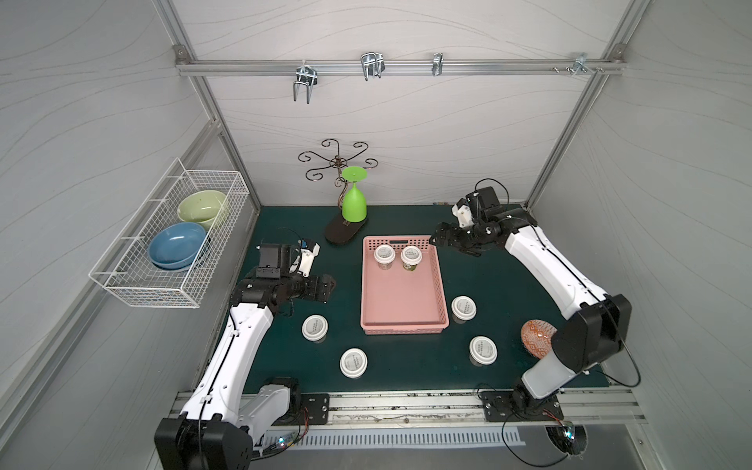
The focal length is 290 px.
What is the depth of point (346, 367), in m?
0.751
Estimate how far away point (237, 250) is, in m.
1.116
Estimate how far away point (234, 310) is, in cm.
50.1
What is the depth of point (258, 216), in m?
1.209
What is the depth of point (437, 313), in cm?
92.3
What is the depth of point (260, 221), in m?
1.207
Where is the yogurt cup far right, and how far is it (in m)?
(411, 255), 0.997 m
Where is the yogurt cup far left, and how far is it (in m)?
(385, 254), 0.992 m
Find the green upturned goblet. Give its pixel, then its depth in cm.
(353, 212), 93.2 cm
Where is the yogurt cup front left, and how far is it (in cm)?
(353, 363), 76.5 cm
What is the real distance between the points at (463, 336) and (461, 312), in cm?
9.7
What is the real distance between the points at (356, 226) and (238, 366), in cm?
75.2
